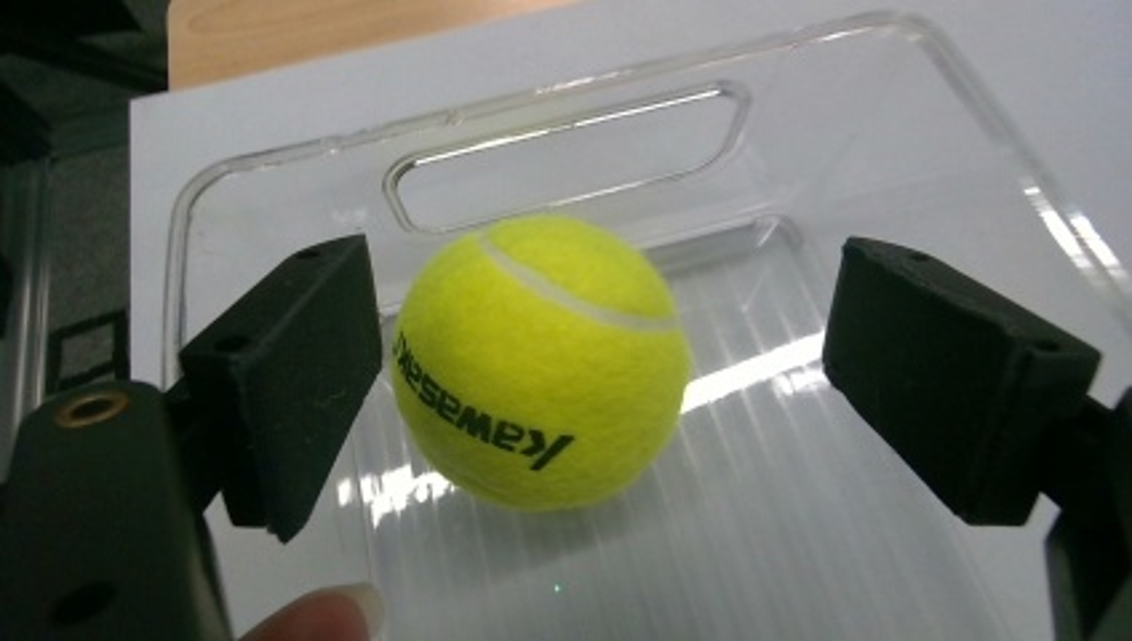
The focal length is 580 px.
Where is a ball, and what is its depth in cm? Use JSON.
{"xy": [540, 361], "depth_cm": 10.5}
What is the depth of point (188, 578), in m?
0.05
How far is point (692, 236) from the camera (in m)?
0.19
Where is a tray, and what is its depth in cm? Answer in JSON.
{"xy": [855, 562], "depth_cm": 14.9}
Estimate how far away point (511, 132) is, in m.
0.12
